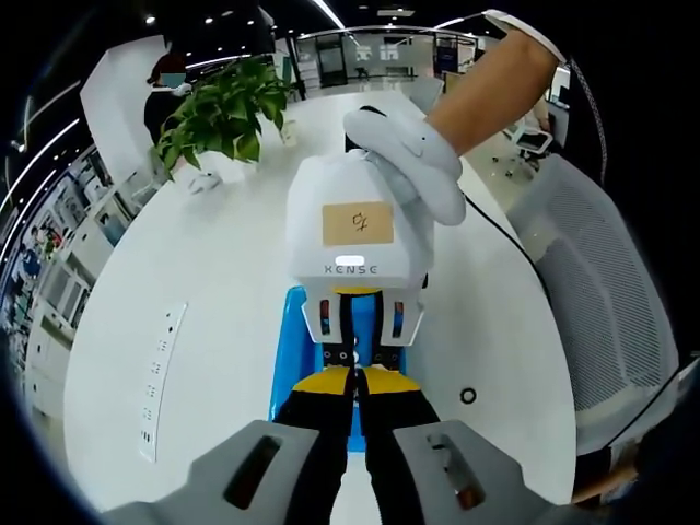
<question>Range to the spot at pixel (536, 188)?</question>
<answer>29.7 cm.</answer>
<question>What's the front-to-back distance from the spot at pixel (525, 400) to the spot at pixel (188, 308), relative to the camera?</question>
<answer>13.2 cm.</answer>
<question>Report the depth value at the spot at pixel (410, 348).</question>
<answer>24.4 cm.</answer>
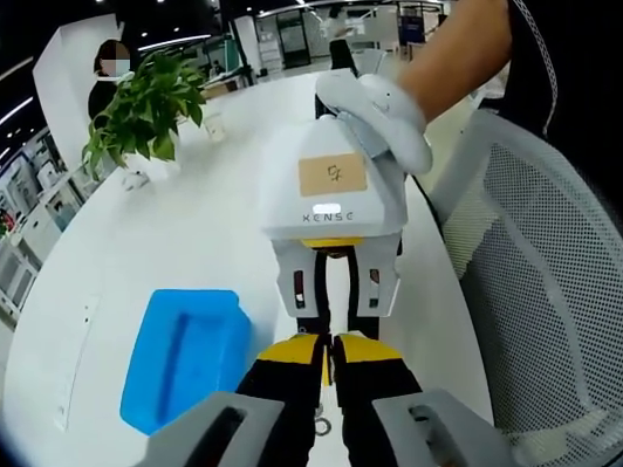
<question>Range to the spot at pixel (533, 214)?</question>
<answer>18.4 cm.</answer>
<question>Report the depth value at the spot at pixel (442, 366).</question>
<answer>18.3 cm.</answer>
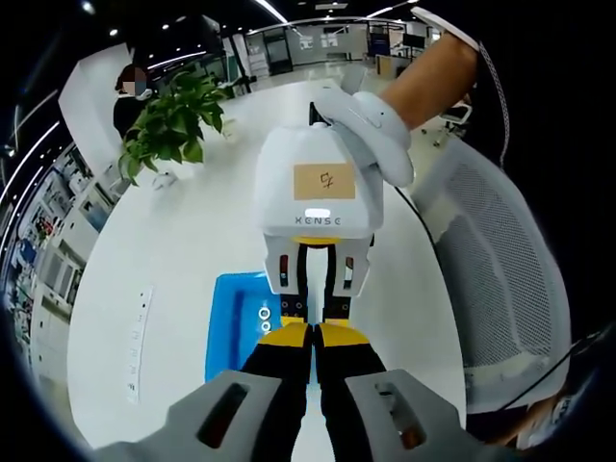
<question>Range to the spot at pixel (185, 337)?</question>
<answer>26.9 cm.</answer>
<question>Report the depth value at the spot at pixel (378, 241).</question>
<answer>33.8 cm.</answer>
